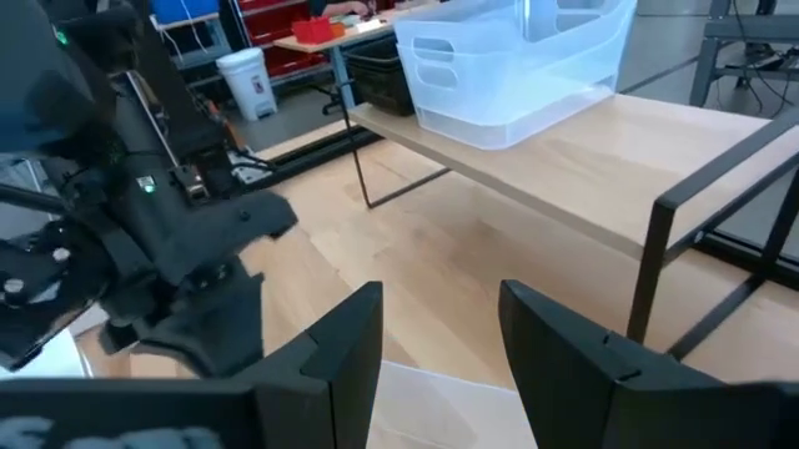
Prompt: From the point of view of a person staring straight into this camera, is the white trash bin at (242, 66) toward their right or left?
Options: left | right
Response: right

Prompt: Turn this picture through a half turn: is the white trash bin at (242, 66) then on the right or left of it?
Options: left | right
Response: right

